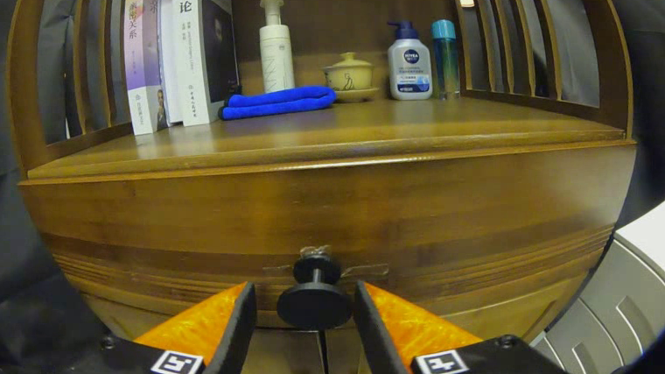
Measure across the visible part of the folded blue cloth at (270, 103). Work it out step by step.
Actual size ~ 13.2 cm
Opposite edges: (222, 109), (336, 95)
Size in the image = sqrt((336 - 222)**2 + (109 - 95)**2) = 115 px
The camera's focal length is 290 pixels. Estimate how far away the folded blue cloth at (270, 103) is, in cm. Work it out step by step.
Depth = focal length * actual size / size in the image = 290 * 13.2 / 115 = 33.3 cm
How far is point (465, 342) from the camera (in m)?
0.073
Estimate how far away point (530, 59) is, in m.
0.239
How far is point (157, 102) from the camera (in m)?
0.305
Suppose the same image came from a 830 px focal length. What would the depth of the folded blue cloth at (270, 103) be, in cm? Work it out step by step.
Depth = focal length * actual size / size in the image = 830 * 13.2 / 115 = 95.3 cm
